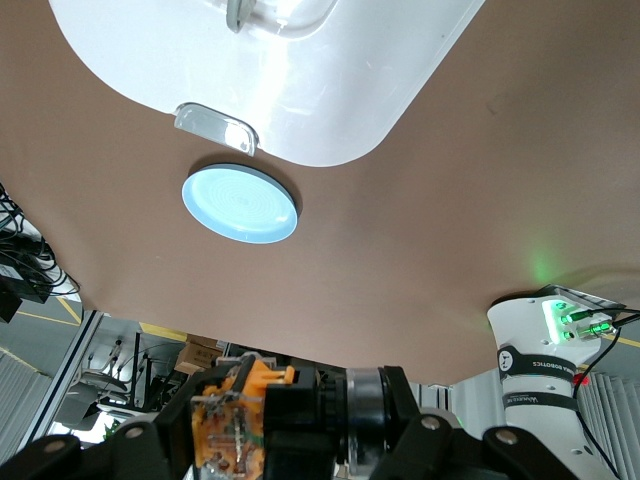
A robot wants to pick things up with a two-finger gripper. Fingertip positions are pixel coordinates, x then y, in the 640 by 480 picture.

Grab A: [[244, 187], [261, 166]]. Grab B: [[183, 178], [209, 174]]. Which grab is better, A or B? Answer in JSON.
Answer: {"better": "A", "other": "slips"}

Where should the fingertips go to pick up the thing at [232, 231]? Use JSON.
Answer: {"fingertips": [[267, 216], [301, 227]]}

